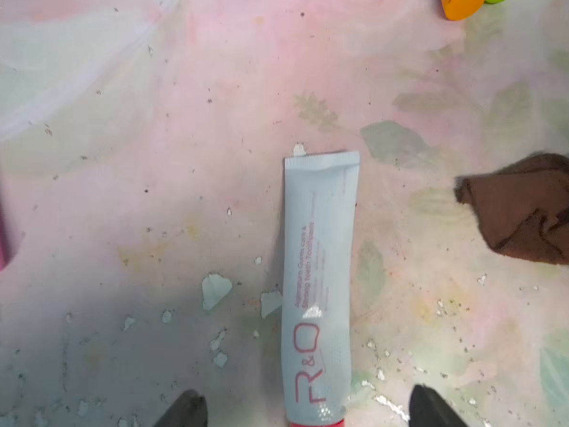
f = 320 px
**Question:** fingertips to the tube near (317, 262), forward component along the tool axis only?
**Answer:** about 9.9 centimeters

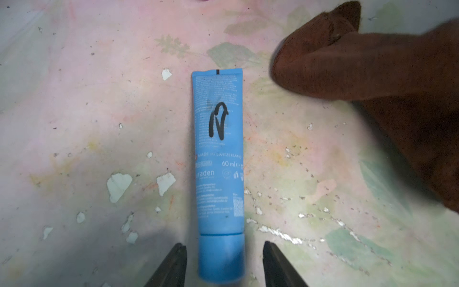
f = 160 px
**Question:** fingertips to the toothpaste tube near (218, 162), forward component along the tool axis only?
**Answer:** about 2.9 centimeters

